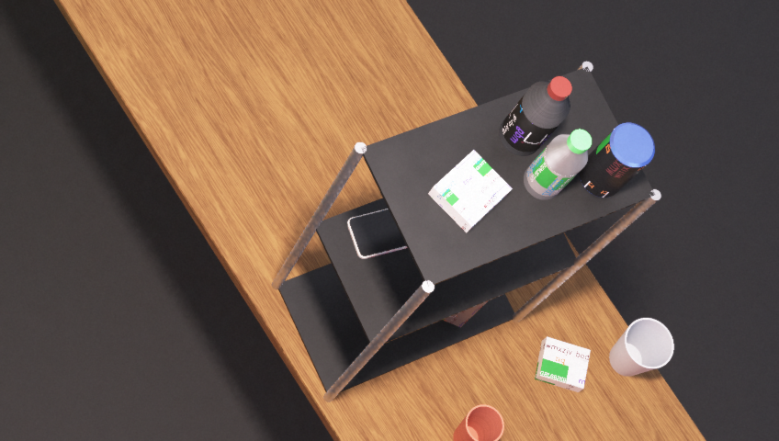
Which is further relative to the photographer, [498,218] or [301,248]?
[301,248]

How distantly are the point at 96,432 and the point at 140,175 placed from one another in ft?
1.88

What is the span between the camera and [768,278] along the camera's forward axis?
372.8 centimetres

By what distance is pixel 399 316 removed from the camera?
222.8 cm

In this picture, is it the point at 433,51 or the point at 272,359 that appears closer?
the point at 433,51

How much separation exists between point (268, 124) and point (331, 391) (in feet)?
1.69

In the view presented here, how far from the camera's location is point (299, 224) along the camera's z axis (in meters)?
2.77

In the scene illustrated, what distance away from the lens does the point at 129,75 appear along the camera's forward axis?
2786 mm

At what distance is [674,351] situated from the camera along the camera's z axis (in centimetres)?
359.8

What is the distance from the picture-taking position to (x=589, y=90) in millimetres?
2291

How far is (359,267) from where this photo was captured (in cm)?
243.3

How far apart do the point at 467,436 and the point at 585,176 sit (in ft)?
1.98

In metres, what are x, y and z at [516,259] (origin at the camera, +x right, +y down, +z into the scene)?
(0.203, 0.062, 2.507)

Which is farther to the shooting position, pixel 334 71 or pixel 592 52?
pixel 592 52

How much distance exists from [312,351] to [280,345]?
56 mm

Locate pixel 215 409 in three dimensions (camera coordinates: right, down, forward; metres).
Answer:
(-0.363, 0.393, 3.276)

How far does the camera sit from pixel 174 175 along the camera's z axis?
274.1 cm
